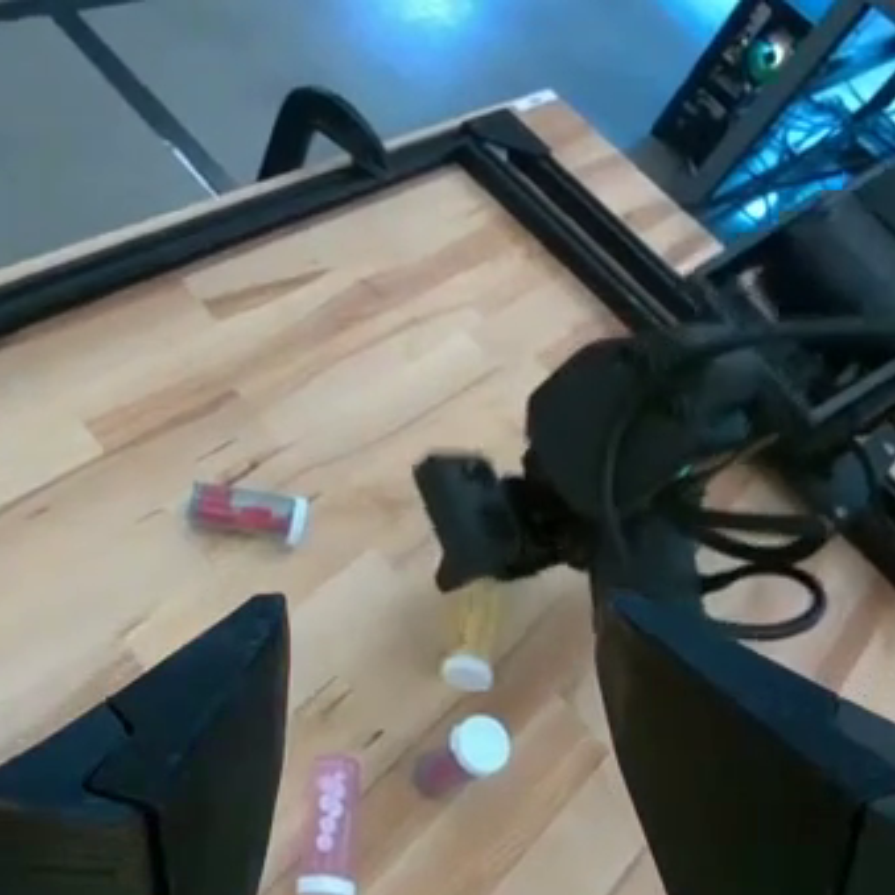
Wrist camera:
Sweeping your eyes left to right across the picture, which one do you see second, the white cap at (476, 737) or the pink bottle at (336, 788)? the white cap
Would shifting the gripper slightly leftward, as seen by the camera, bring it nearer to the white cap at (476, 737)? no
